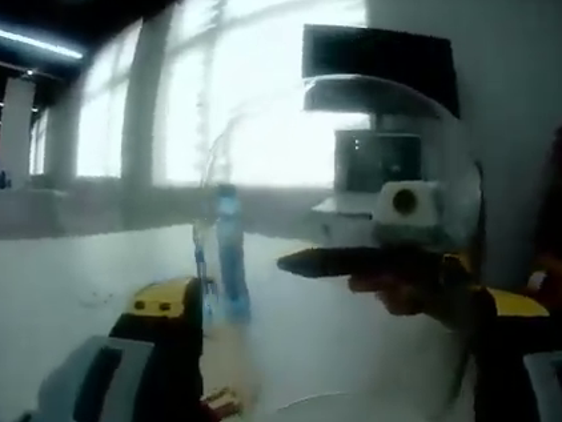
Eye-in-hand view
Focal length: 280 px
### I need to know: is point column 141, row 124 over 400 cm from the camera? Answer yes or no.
No

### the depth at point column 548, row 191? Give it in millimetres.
791 mm

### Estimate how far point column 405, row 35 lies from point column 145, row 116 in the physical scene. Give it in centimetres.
220.7 cm

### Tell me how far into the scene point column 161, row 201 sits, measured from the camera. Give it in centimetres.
212.2 cm

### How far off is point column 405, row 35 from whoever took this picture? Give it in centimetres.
86.3 cm

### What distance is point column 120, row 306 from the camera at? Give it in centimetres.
42.5 cm

